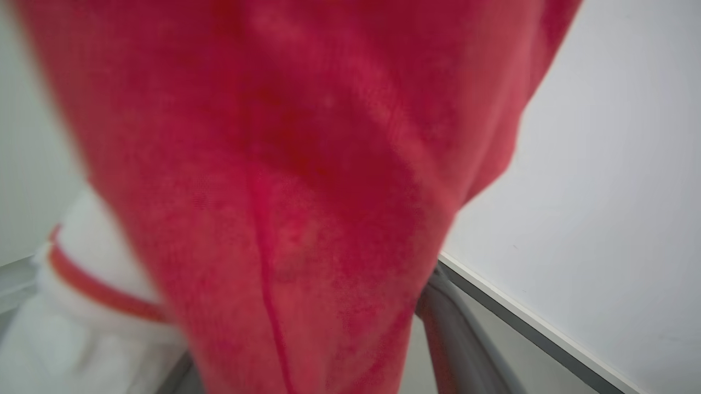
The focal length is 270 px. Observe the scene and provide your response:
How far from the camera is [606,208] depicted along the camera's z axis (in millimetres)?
424

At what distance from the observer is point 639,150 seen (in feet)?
1.220

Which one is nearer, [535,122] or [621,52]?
[621,52]

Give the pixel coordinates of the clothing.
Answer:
(306, 180)

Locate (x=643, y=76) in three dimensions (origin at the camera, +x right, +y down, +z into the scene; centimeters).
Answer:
(40.6, -19.5, 34.1)

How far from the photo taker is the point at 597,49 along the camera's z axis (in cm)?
36.4

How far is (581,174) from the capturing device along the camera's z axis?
17.29 inches

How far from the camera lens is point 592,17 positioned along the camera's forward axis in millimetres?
356

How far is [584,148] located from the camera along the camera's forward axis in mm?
421

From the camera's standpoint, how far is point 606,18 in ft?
1.128

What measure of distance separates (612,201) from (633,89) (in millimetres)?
170

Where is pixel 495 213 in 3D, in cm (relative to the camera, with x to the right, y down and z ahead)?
(24.3, -0.8, 44.4)

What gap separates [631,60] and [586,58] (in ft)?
0.178

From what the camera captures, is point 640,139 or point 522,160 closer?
point 640,139

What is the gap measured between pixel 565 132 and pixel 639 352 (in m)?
0.423

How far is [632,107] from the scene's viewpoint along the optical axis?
35.9cm

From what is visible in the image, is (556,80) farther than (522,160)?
No
